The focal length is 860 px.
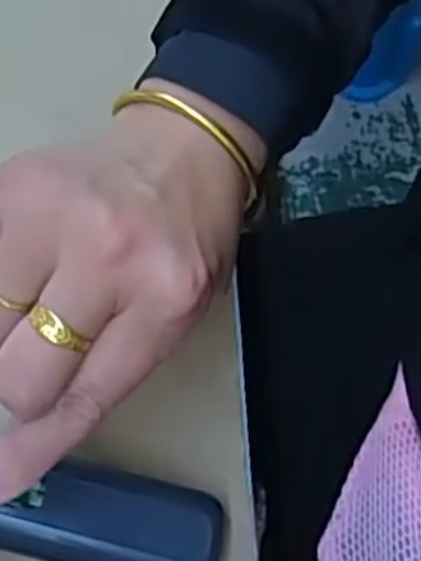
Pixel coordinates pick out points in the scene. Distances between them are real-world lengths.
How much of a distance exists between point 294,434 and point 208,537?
0.25m

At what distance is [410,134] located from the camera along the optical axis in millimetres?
1280

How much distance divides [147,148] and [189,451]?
0.14 metres

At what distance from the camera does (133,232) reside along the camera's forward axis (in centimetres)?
25.5

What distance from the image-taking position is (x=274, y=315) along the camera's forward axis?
57.2 cm

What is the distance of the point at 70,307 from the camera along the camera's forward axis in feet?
0.85

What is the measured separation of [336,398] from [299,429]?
0.03 m

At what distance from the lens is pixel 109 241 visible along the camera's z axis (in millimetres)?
254

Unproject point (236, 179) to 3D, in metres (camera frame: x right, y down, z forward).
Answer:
(0.009, -0.036, 0.307)

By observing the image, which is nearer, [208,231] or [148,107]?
[208,231]

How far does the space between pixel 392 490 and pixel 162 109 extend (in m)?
0.21

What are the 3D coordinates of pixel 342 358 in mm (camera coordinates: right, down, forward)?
(82, 47, 566)

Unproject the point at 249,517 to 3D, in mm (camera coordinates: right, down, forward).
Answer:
(14, 93, 364)

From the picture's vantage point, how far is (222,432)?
1.229 ft

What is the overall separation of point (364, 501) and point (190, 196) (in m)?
0.20

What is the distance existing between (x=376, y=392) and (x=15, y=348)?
346 mm

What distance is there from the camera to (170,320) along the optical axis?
0.851ft

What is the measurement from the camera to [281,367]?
572 millimetres

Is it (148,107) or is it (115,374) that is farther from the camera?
(148,107)

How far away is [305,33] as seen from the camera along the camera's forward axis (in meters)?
0.32
